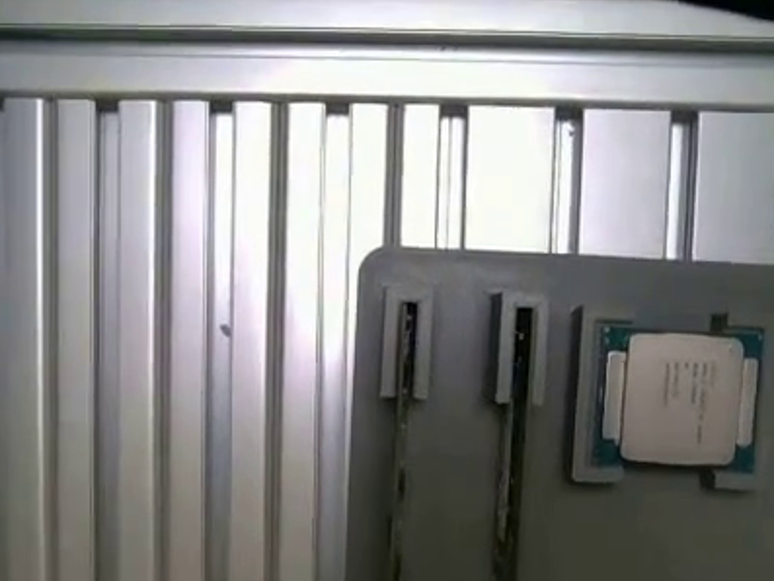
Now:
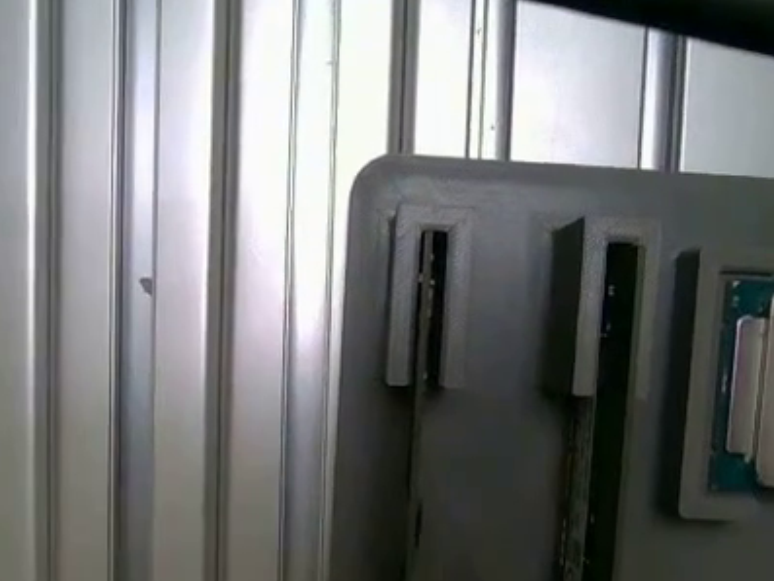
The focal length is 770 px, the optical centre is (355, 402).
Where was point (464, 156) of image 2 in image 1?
[433, 244]
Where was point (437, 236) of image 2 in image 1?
[411, 304]
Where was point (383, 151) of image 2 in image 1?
[380, 242]
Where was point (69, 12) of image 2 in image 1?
[175, 154]
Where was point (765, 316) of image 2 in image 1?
[626, 350]
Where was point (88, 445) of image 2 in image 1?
[188, 436]
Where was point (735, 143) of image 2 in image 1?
[616, 232]
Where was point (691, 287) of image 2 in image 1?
[580, 331]
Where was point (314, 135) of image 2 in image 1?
[335, 231]
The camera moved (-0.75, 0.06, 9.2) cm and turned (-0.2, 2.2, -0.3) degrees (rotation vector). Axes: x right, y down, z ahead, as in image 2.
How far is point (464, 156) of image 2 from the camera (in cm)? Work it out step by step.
Match in image 1: (433, 244)
Lens distortion: small
Without the rotation = (433, 244) rotated by (0.2, -2.2, 0.3) degrees = (404, 242)
Shift in y = 242 - 156 = 86 px
Pixels from centre = 242 - 402 = -160 px
Depth = (focal length * move down - pixels from centre * move ahead) / shift = (770 * 0.06 - (-160) * 9.2) / 86 = (46.2 - (-1472)) / 86 = 1518.2 / 86 = 17.7 cm
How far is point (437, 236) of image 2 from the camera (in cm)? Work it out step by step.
Match in image 1: (411, 304)
Lens distortion: small
Without the rotation = (411, 304) rotated by (0.2, -2.2, 0.3) degrees = (382, 302)
Shift in y = 302 - 236 = 66 px
Pixels from centre = 302 - 402 = -100 px
Depth = (focal length * move down - pixels from centre * move ahead) / shift = (770 * 0.06 - (-100) * 9.2) / 66 = (46.2 - (-920)) / 66 = 966.2 / 66 = 14.6 cm
